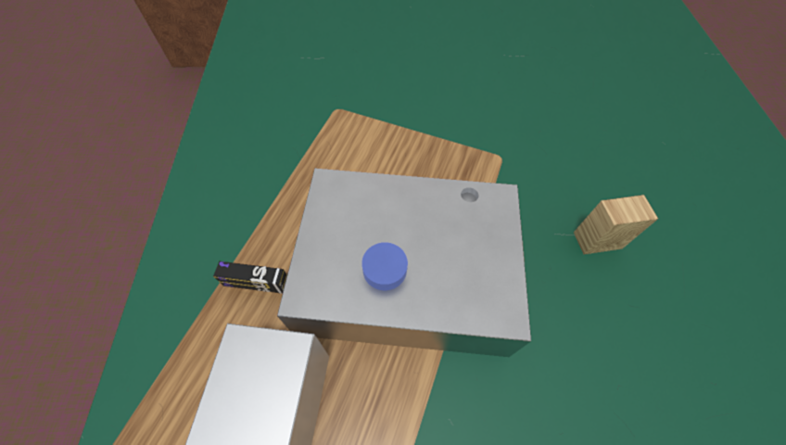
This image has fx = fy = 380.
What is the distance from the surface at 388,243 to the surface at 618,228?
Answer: 20.5 centimeters
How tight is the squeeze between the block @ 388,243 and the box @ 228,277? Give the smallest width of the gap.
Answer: 1.6 centimeters
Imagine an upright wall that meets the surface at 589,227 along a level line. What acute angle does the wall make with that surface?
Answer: 0 degrees
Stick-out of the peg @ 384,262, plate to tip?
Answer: 1.3 centimeters
